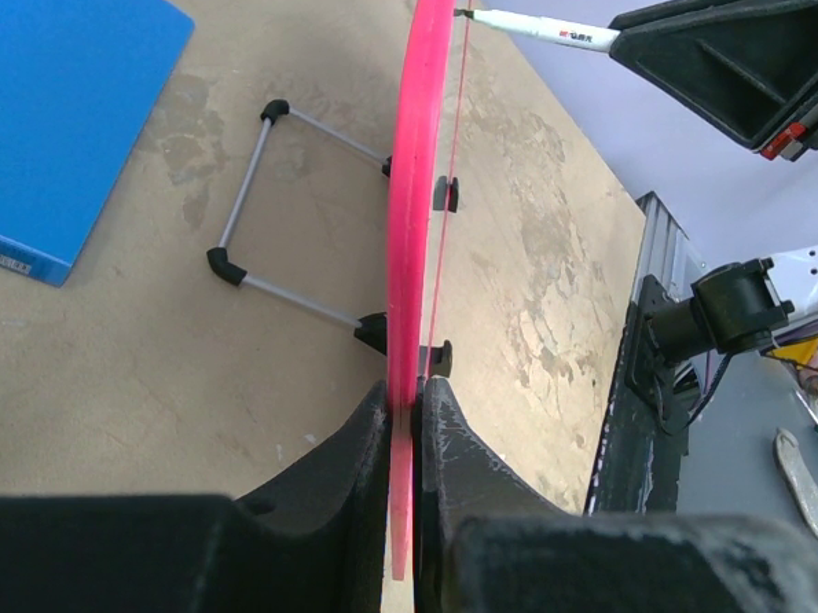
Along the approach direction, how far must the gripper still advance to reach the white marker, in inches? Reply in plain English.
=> The white marker: 6.9 inches.
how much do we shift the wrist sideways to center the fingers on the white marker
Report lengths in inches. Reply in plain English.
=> Best guess: 2.6 inches to the right.
